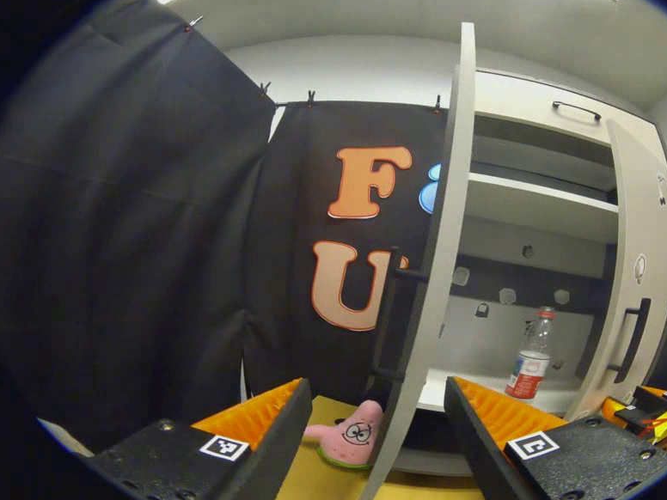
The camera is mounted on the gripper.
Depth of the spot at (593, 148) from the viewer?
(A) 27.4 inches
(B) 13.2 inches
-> (B)
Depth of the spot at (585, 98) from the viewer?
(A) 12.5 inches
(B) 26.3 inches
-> (A)
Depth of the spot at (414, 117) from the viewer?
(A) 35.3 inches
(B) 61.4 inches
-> (A)
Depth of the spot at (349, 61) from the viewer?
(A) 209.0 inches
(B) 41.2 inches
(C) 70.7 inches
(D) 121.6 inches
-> (B)
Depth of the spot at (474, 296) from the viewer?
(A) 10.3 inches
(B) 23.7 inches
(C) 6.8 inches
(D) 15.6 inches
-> (B)
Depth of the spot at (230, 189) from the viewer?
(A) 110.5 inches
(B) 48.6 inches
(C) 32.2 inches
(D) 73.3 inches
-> (C)
